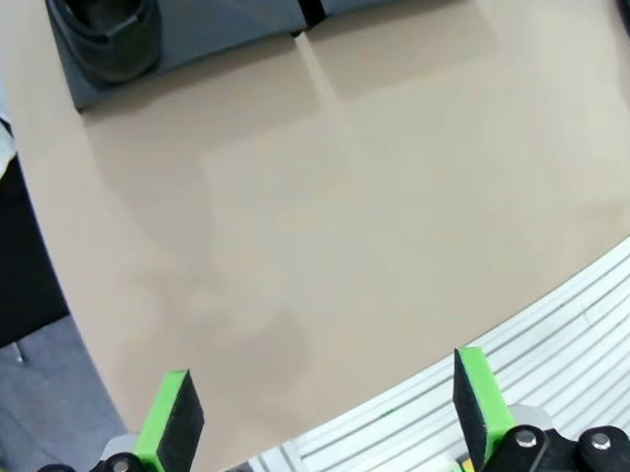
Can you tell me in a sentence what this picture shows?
A gripper with two green and black fingers is held over a mostly bare beige surface, with a dark grey flat-sided object at the top and a white ribbed surface at the lower right.
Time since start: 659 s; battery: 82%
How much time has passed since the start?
659 s
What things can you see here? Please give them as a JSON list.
["two green and black gripper fingers", "beige surface", "white ribbed surface", "dark grey flat-sided object", "black rounded object", "grey floor"]
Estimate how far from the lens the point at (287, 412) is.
0.415 m.
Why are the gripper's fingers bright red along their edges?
They aren't red; the bright edges are green.
